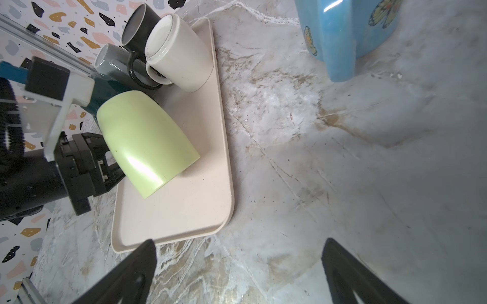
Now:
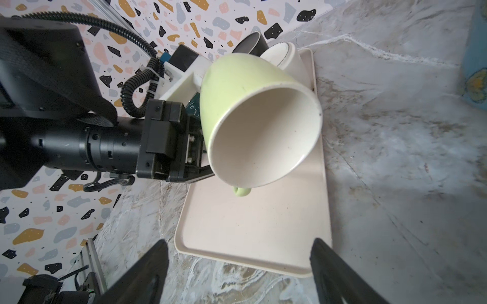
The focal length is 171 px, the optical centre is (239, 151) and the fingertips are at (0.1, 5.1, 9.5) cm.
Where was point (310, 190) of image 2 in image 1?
[218, 157]
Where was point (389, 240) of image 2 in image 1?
[271, 181]
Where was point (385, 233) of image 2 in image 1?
[268, 177]
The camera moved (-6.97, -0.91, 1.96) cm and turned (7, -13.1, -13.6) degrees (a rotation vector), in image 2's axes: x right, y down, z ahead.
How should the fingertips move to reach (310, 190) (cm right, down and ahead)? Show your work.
Match in image 1: (218, 157)
Lens distortion: small
Without the rotation = (218, 157) rotated by (-7, 13.1, 13.6) degrees = (254, 177)
Disparity in x = 254 - 310 = -56 px
Pixels from centre = 254 - 239 = 15 px
Depth = (focal length * move right - pixels from centre * move ahead) / disparity = (171 * (-6.97) - 15 * 1.96) / (-56) = (-1191.87 - 29.4) / (-56) = -1221.27 / (-56) = 21.8 cm
Right of the camera ~ 9.0 cm
Down from the camera ~ 4.7 cm
From the fingertips = (right, down, depth) - fingertips = (9.0, 4.7, 21.8) - (0.1, 5.1, 9.5) = (8.9, -0.4, 12.3) cm
If I closed now, would that point be between the fingertips? no
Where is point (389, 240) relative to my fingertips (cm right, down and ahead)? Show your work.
Match in image 1: (271, 181)
Lens distortion: small
Without the rotation = (271, 181) rotated by (-7, 13.1, 13.6) degrees = (304, 218)
Disparity in x = 304 - 389 = -85 px
Pixels from centre = 304 - 239 = 65 px
Depth = (focal length * move right - pixels from centre * move ahead) / disparity = (171 * (-6.97) - 65 * 1.96) / (-85) = (-1191.87 - 127.4) / (-85) = -1319.27 / (-85) = 15.5 cm
Right of the camera ~ 13.6 cm
Down from the camera ~ 7.6 cm
From the fingertips = (right, down, depth) - fingertips = (13.6, 7.6, 15.5) - (0.1, 5.1, 9.5) = (13.5, 2.5, 6.0) cm
If I closed now, would that point be between the fingertips? no
